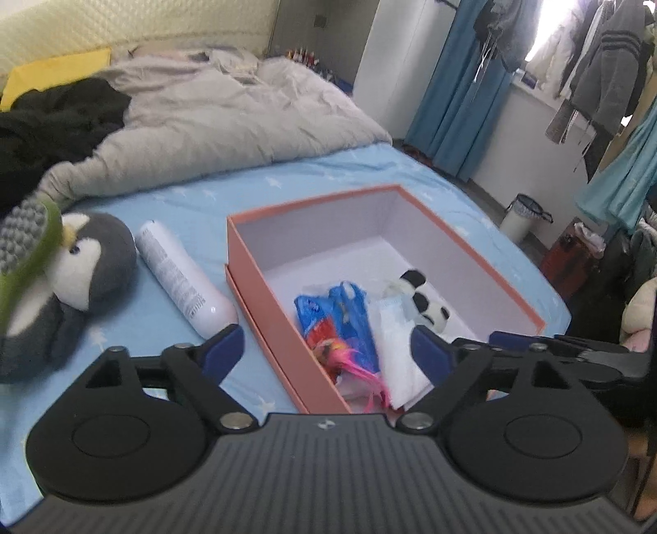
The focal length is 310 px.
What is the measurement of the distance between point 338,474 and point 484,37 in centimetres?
196.8

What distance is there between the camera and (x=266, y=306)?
12.55 inches

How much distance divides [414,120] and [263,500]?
2569mm

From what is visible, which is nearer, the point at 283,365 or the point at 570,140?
the point at 283,365

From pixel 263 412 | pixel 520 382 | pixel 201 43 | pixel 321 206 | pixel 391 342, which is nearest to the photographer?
pixel 520 382

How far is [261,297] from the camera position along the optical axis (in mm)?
326

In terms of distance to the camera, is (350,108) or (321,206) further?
(350,108)

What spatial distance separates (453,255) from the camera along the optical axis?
459 millimetres

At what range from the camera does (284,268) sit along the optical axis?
0.484 meters

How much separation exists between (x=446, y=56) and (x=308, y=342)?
234.7cm

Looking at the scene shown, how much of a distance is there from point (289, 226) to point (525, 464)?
0.418 metres

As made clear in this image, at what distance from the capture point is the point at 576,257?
1203mm

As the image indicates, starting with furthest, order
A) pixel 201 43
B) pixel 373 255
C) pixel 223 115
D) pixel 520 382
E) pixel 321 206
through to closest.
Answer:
pixel 201 43
pixel 223 115
pixel 373 255
pixel 321 206
pixel 520 382

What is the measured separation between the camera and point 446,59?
182.4cm

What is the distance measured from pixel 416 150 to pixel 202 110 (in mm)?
2121

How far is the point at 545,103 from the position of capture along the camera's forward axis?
4.876 feet

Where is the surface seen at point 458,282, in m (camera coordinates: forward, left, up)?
(0.465, -0.210, -0.039)

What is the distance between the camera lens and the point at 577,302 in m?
1.217

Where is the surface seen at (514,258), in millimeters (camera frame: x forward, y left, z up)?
(673, -468, -1)

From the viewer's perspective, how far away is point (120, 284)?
0.336 meters

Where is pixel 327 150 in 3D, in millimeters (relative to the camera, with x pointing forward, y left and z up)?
(767, 3, 278)

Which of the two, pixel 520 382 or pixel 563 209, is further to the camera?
pixel 563 209

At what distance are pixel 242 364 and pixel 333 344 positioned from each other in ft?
0.394
